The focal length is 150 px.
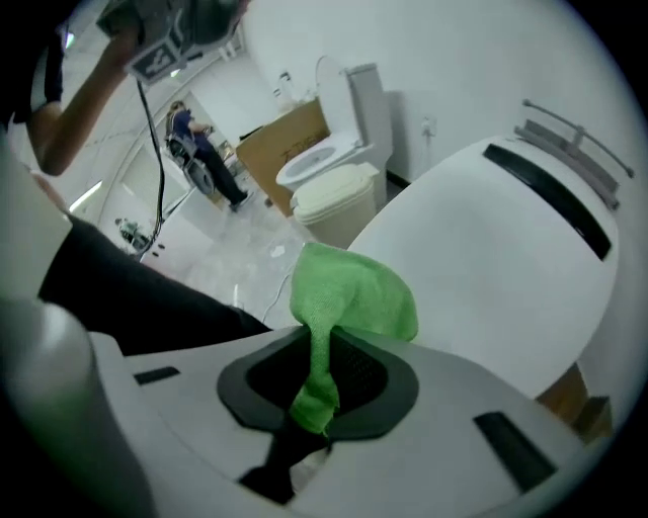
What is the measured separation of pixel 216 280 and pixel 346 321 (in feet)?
4.802

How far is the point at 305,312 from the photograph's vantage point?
102mm

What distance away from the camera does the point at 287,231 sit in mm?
1133

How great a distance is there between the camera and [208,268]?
1.366 metres

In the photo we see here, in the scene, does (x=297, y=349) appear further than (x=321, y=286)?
No

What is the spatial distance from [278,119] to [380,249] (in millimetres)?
1000

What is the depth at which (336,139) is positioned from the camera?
71.9 cm

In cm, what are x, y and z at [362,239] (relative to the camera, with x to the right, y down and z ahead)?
(6.8, -2.5, 25.6)

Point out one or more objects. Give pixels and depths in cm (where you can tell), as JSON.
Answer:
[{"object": "lid", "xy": [505, 263]}, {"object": "cloth", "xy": [349, 294], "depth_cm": 10.7}]

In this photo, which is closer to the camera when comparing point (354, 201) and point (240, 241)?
point (354, 201)

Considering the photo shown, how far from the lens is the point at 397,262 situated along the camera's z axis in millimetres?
207

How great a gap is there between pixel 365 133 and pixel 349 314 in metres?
0.735

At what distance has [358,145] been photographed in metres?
0.588

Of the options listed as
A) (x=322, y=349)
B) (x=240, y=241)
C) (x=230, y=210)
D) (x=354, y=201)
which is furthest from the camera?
(x=230, y=210)

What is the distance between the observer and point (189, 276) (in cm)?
147.8

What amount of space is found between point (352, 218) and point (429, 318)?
0.391m

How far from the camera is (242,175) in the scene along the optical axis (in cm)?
242.8

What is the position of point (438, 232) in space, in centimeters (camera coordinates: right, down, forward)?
(16.9, -3.2, 19.0)
